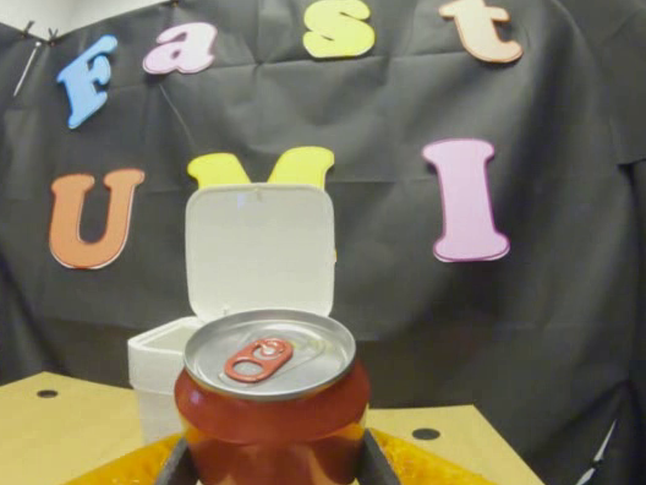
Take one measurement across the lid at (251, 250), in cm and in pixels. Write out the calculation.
Physical span ≈ 19.7 cm
Endpoints: (186, 254), (334, 246)
Apparent span = √((334 − 186)² + (254 − 246)²) = 148 px
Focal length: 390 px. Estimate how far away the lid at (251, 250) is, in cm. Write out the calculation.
Depth = focal length × physical span ÷ apparent span = 390 × 19.7 ÷ 148 = 51.9 cm
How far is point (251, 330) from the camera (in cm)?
12.6
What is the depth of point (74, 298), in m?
0.95
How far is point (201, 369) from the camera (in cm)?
10.7
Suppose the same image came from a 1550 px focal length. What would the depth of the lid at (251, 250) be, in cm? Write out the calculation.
Depth = focal length × physical span ÷ apparent span = 1550 × 19.7 ÷ 148 = 206.3 cm
